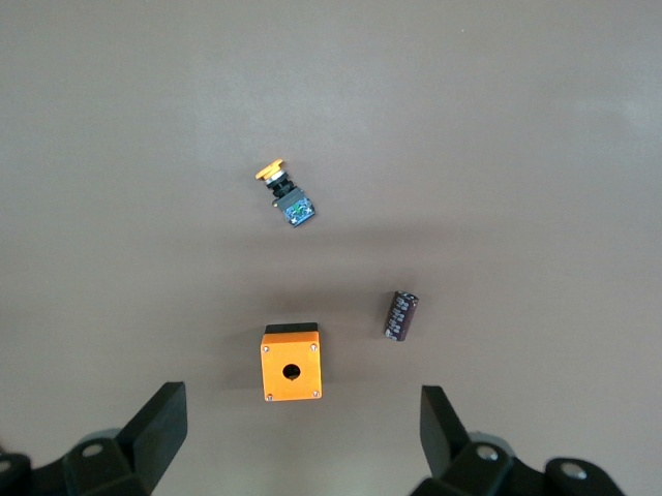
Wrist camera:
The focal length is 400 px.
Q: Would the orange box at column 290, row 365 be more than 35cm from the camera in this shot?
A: yes
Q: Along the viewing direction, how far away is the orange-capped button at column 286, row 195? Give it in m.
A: about 0.486m
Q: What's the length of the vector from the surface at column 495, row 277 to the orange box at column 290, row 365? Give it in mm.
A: about 303mm
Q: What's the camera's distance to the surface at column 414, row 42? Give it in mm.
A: about 482mm
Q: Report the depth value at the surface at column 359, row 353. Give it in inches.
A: about 22.2in
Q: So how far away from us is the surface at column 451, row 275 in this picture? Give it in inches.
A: about 21.5in
